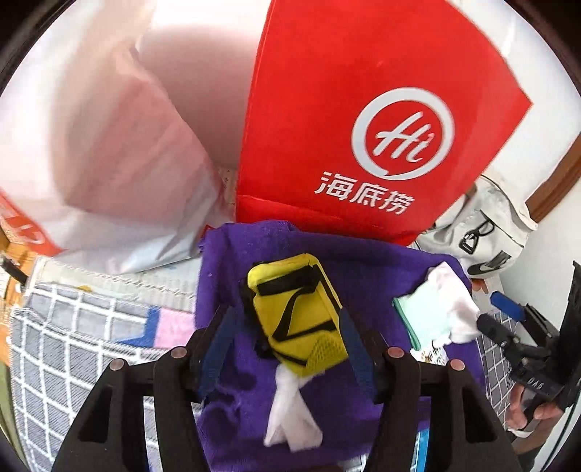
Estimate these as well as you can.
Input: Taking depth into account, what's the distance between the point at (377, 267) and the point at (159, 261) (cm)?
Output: About 23 cm.
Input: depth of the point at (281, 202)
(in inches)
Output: About 8 in.
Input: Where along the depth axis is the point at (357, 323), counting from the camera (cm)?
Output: About 10 cm.
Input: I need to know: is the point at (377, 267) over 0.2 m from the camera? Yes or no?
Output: Yes.
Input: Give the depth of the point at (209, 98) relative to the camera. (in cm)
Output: About 19 cm.
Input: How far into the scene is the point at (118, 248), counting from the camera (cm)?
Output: About 13 cm.
